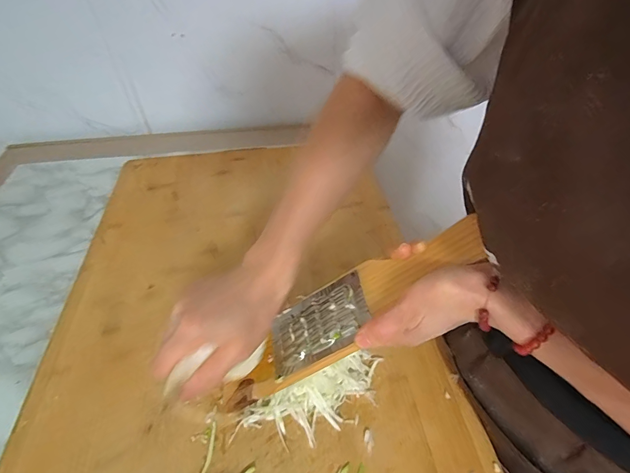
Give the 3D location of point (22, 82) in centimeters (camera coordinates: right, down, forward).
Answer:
(-57.2, -30.2, 71.3)

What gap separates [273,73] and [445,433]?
0.67 m

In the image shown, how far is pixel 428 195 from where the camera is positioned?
792mm

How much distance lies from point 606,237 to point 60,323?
51.5 cm

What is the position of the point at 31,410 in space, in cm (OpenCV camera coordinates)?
(-27.7, 17.0, 35.6)

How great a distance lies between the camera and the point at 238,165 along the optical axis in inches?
25.65

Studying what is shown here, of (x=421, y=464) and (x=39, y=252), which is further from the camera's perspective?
(x=39, y=252)

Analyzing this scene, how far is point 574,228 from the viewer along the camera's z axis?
0.16 meters

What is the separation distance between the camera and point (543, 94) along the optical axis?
0.546 ft

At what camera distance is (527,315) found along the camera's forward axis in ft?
0.75

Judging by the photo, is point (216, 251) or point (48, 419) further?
point (216, 251)

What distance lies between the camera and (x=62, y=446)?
0.33 m

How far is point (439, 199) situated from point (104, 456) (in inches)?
27.84

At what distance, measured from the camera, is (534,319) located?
229 mm

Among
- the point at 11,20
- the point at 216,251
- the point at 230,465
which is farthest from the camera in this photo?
the point at 11,20

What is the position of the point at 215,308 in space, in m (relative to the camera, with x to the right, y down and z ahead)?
(-0.074, 0.054, 0.273)

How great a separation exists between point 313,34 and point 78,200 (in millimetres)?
526

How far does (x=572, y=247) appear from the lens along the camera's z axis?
16.2 centimetres

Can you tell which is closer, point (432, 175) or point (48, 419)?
point (48, 419)

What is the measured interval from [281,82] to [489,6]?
57.0 centimetres

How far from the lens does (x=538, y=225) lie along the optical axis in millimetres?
175

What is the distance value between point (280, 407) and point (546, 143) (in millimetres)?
306

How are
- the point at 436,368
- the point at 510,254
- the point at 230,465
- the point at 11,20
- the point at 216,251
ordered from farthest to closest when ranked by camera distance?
the point at 11,20 → the point at 216,251 → the point at 436,368 → the point at 230,465 → the point at 510,254
